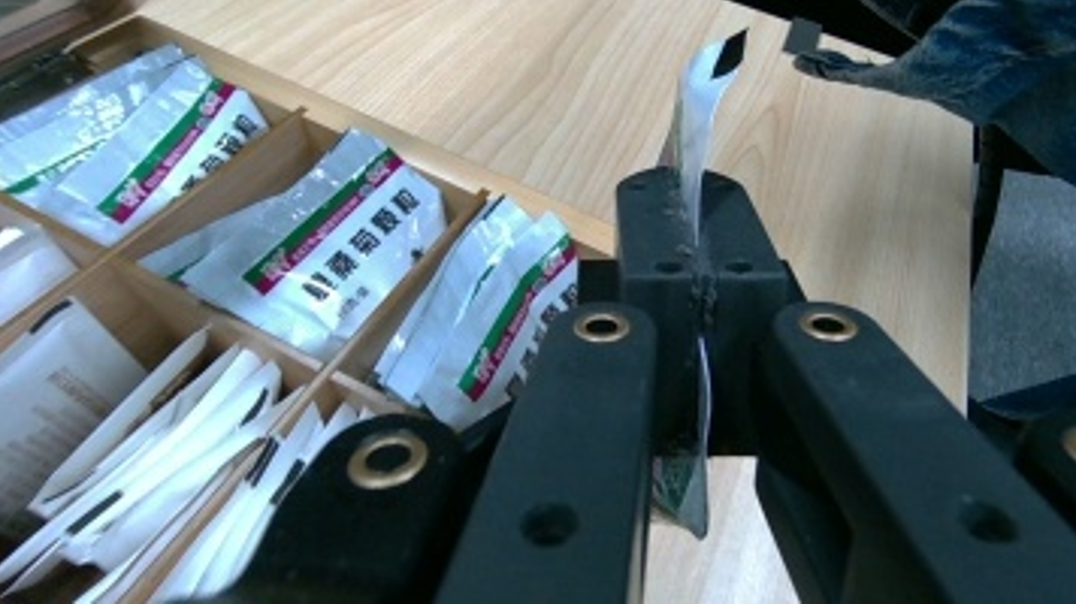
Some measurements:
Question: How wide does the packet at pixel <194, 125> measure?
Answer: 1.1 in

Question: I'm curious how long the packet at pixel <194, 125> is.
Answer: 2.5 in

